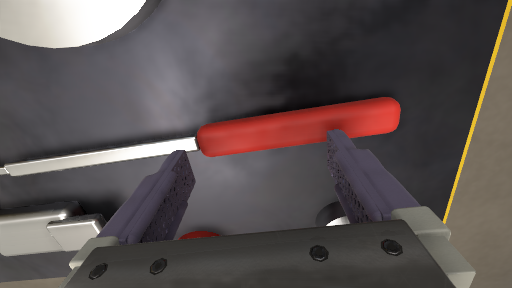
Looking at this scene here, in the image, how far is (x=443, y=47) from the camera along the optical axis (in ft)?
0.49

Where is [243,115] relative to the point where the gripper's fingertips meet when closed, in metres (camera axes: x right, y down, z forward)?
(-0.011, -0.032, 0.022)

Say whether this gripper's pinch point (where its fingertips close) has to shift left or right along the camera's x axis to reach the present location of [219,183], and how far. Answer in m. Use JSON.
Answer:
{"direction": "left", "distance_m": 0.035}

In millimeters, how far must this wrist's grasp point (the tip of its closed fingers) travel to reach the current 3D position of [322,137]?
51

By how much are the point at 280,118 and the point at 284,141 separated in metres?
0.02

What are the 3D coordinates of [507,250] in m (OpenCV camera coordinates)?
(1.655, 0.701, 1.448)

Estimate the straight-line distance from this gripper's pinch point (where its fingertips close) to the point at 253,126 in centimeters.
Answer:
2.3

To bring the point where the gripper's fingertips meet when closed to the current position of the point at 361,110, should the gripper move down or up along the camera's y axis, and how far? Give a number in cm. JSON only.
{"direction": "up", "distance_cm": 3.3}

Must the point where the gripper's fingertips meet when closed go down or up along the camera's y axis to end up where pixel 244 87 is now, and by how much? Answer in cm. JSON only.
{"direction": "up", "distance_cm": 5.2}

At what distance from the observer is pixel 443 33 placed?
147 mm

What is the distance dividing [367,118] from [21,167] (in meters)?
0.28

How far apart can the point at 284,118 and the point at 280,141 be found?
0.02m

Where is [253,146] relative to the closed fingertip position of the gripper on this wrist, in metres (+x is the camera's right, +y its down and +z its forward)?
(-0.003, -0.008, 0.012)

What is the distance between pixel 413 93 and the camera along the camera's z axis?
0.540 ft

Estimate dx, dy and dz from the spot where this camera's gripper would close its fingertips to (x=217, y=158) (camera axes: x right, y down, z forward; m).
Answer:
(-0.034, 0.003, 0.040)

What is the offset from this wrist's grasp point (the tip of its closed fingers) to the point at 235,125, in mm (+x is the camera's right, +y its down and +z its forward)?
(-16, -23, 8)

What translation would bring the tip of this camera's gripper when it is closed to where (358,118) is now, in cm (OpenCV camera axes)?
(7.1, -2.7, 0.0)

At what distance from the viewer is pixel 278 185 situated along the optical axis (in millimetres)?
205

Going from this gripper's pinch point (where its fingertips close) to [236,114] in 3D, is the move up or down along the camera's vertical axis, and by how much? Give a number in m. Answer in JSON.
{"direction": "up", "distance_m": 0.033}

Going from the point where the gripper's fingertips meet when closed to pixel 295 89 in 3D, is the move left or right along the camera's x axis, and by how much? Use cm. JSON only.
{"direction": "right", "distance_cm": 2.9}
